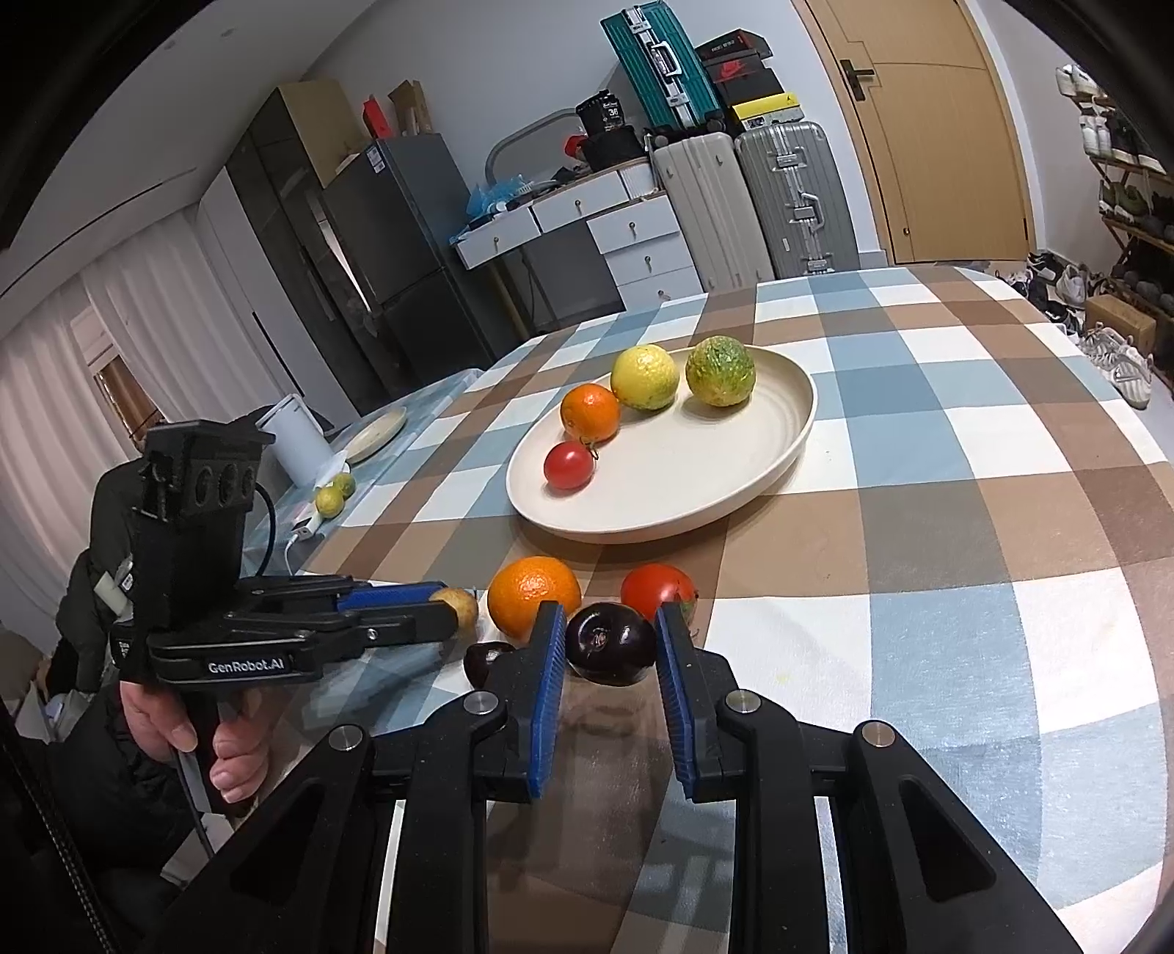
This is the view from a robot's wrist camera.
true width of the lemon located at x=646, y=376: 4.7 cm
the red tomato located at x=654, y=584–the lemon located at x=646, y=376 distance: 17.4 cm
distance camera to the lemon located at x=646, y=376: 29.8 cm
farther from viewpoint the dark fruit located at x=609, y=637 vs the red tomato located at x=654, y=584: the red tomato
